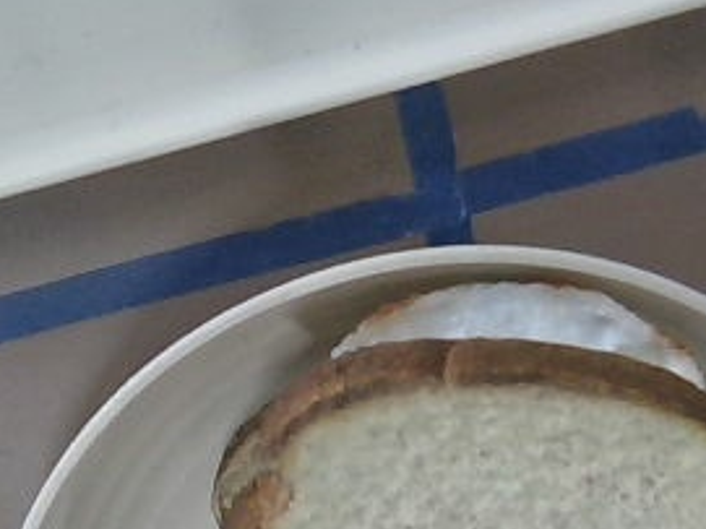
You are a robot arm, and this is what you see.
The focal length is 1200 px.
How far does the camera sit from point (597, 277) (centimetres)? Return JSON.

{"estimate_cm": 23.9}

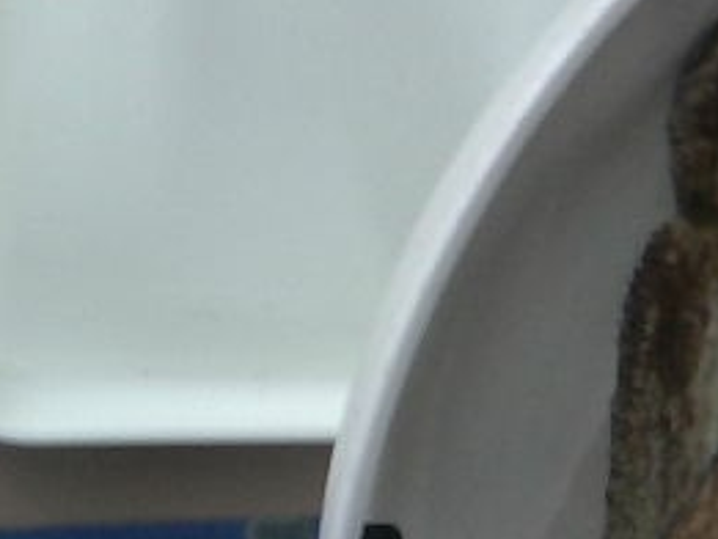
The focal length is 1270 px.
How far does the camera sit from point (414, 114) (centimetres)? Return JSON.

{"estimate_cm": 27.4}

